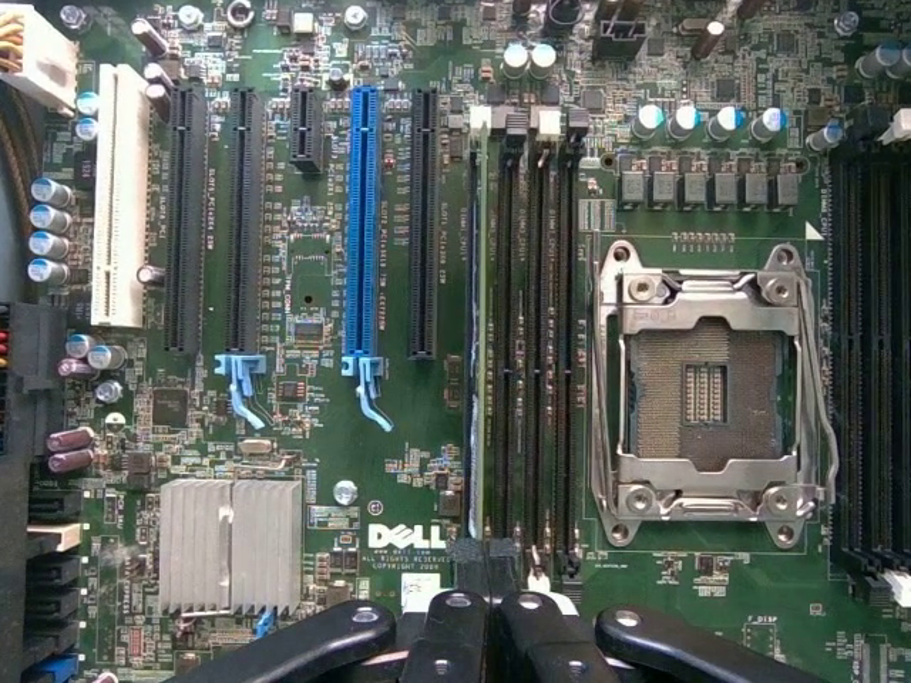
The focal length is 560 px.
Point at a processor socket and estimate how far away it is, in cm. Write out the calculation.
Position in the image: (708, 392)
Opposite edges: (707, 519), (709, 270)
Span in pixels = √((709 − 707)² + (519 − 270)²) = 249 px
Real span ≈ 8.3 cm
Depth = focal length × real span / span in pixels = 560 × 8.3 / 249 = 18.7 cm
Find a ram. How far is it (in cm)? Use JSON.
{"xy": [476, 327], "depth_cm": 17.9}
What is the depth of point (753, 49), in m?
0.195
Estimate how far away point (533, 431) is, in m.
0.189
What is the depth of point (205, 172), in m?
0.195
